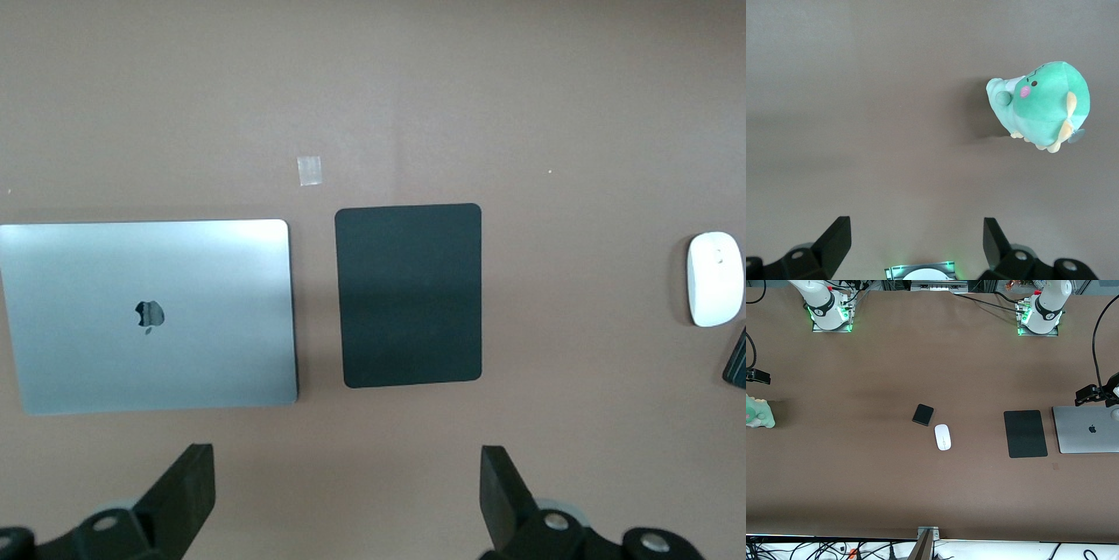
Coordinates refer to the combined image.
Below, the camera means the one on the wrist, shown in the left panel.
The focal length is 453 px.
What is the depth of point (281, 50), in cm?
46.3
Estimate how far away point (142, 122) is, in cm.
46.6
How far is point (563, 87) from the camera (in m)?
0.487
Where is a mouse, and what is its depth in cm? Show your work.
Position in the image: (716, 277)
Edges: (714, 231), (714, 325)
Size in the image = 325 - 231 = 94 px
Physical size ≈ 11.4 cm
Distance from the camera = focal length × physical size / size in the image = 453 × 11.4 / 94 = 54.9 cm
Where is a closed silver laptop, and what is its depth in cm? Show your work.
Position in the image: (152, 315)
Edges: (8, 320), (292, 309)
Size in the image = √((292 - 8)² + (320 - 309)²) = 284 px
Physical size ≈ 30.6 cm
Distance from the camera = focal length × physical size / size in the image = 453 × 30.6 / 284 = 48.8 cm
